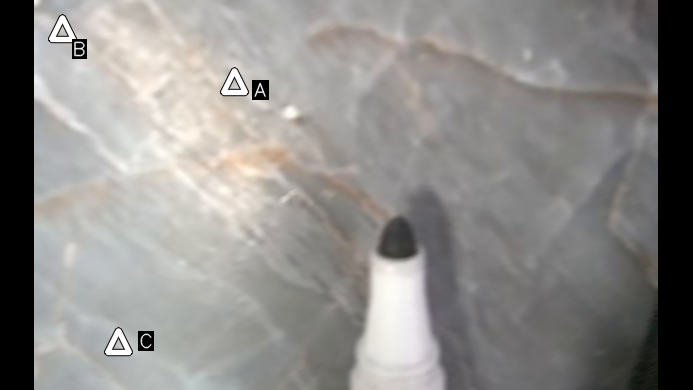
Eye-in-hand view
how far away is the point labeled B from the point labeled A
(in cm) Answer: 2.2 centimeters
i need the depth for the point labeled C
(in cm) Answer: 8.5 centimeters
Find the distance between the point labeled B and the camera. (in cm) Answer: 6.9 centimeters
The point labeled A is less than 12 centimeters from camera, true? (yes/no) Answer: yes
